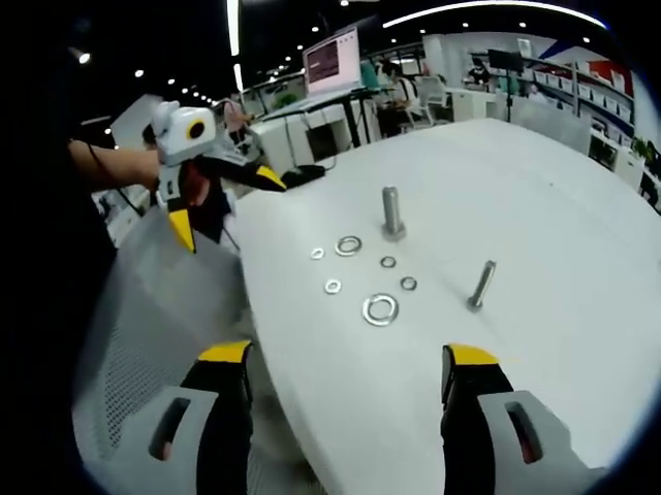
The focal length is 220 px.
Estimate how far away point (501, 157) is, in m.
0.395
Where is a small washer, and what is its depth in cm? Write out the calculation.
Location: (349, 244)
Edge pixels: (334, 249), (361, 242)
Size in the image = √((361 - 334)² + (249 - 242)²) = 28 px
True size ≈ 3.5 cm
Depth = focal length · true size / size in the image = 220 · 3.5 / 28 = 27.5 cm
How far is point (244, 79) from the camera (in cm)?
345.0
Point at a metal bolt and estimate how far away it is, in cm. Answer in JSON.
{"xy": [476, 299], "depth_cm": 17.1}
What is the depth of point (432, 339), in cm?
17.1
